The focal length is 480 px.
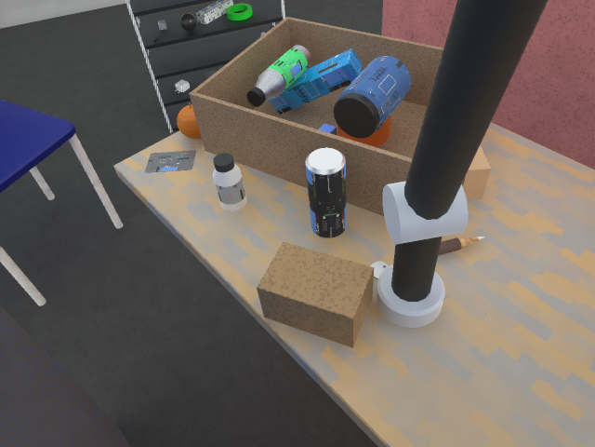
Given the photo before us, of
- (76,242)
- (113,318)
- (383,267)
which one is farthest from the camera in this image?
(76,242)

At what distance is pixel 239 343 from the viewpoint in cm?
145.3

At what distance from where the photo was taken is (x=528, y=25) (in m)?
0.275

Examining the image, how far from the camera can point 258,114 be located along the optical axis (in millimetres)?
735

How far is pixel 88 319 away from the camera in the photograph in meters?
1.555

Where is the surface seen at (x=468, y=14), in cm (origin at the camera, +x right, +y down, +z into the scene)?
(10.0, -12.2, 28.0)

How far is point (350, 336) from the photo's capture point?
0.571 meters

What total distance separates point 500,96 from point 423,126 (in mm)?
70

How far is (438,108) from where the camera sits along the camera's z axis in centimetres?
35.0

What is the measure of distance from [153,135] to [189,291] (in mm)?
931

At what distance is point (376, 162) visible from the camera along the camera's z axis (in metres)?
0.667

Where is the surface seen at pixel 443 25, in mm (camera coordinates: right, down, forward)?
(319, -430, 1044)

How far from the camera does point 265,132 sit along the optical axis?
0.753 m

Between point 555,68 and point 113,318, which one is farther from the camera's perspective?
point 113,318

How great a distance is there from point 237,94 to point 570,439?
2.376 ft

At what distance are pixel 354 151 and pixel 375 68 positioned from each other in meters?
0.183

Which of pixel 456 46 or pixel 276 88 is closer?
pixel 456 46

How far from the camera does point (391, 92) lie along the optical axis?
75.6cm

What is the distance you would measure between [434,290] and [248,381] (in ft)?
2.984

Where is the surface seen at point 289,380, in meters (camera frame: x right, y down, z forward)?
(-0.022, 0.444, 1.360)

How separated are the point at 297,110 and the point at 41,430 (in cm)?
66.7

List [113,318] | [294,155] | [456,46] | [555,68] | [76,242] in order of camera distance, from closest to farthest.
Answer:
[456,46]
[294,155]
[555,68]
[113,318]
[76,242]
